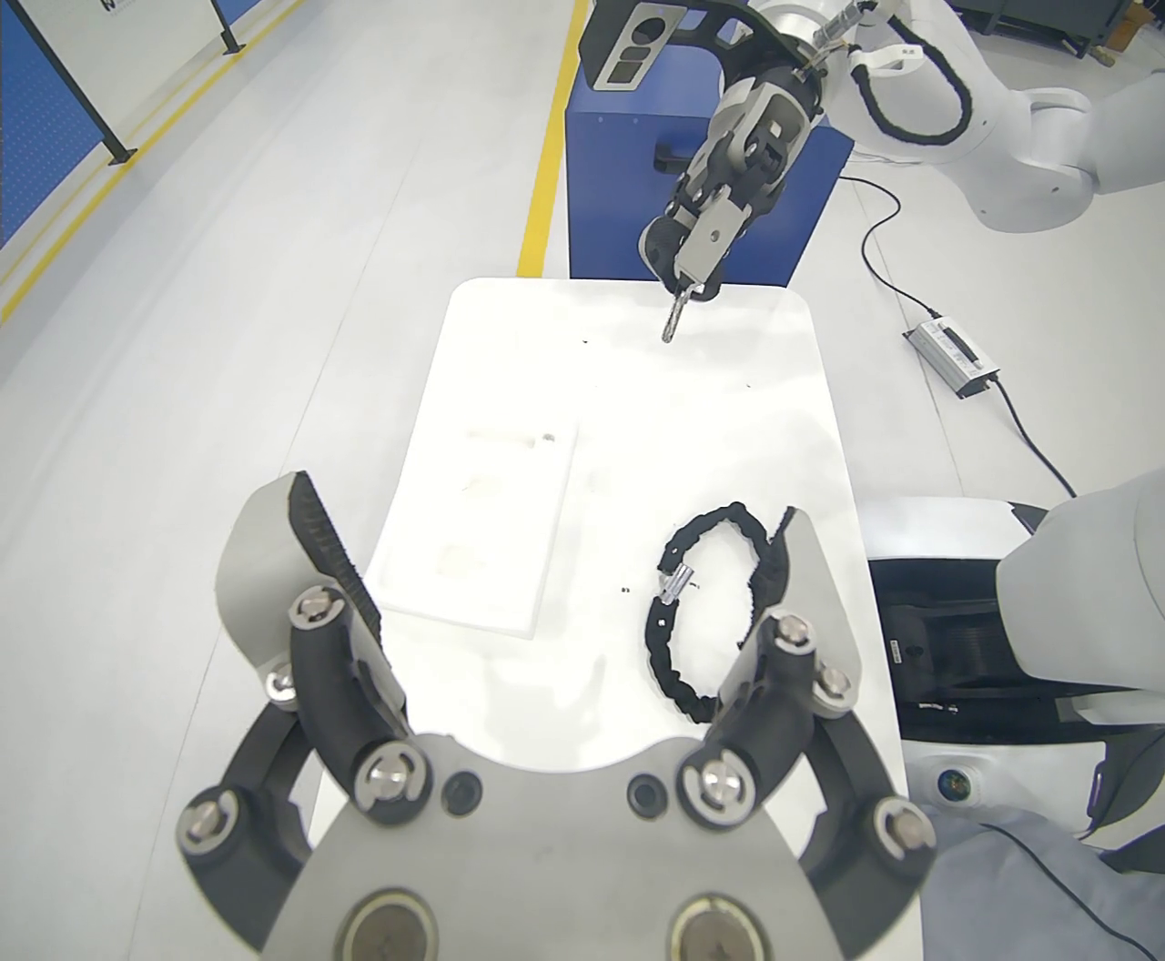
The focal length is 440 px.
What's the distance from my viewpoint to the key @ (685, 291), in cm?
26.3 centimetres
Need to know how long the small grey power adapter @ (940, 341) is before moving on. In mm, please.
283 millimetres
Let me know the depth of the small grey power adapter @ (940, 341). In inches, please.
53.5 inches
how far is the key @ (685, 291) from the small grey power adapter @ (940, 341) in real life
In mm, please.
1649 millimetres
